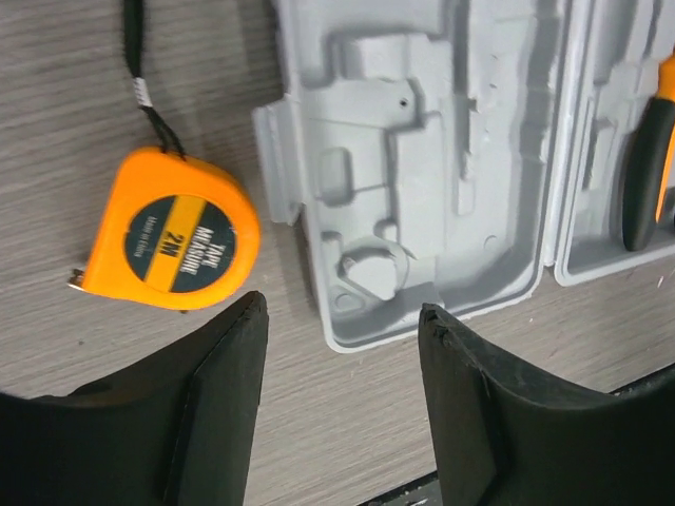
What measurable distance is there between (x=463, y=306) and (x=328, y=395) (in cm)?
9.2

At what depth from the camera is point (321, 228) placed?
7.88 inches

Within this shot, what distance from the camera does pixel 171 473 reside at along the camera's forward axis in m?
0.07

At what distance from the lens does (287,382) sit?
0.24 m

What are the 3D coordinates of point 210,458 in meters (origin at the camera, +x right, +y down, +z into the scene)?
(-0.024, 0.039, 0.088)

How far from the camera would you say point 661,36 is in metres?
0.20

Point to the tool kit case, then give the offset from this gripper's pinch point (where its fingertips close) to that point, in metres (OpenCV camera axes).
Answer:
[410,158], offset (0.030, -0.059, 0.044)

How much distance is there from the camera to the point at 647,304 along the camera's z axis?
12.65 inches

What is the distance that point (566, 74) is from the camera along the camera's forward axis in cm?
19.3

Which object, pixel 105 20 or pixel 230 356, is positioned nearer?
pixel 230 356

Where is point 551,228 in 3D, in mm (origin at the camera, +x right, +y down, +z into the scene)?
(111, -13, 233)

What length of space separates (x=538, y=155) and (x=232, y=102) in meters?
0.14

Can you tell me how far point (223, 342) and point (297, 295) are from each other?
0.12m

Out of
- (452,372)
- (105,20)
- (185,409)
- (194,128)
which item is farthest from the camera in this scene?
(194,128)

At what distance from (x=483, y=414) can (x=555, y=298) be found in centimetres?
24.1

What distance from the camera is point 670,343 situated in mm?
353

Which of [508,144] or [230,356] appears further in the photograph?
[508,144]

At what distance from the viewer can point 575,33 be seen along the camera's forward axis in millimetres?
186

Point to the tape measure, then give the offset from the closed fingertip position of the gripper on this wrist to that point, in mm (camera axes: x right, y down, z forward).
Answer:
(173, 237), offset (-62, -24, 22)
